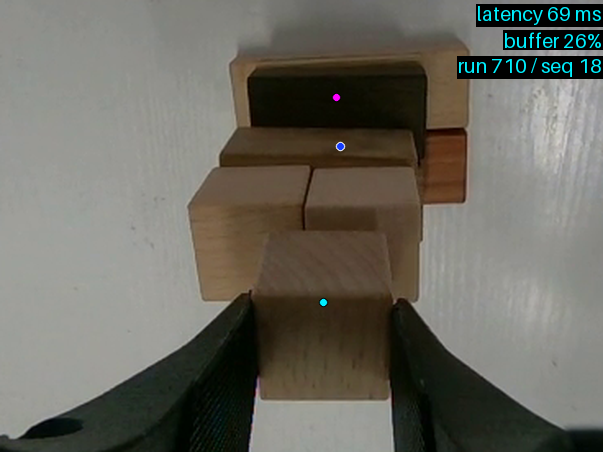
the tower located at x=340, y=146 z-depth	19.6cm
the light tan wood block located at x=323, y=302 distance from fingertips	1.6cm
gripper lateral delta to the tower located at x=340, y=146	right 0.2cm
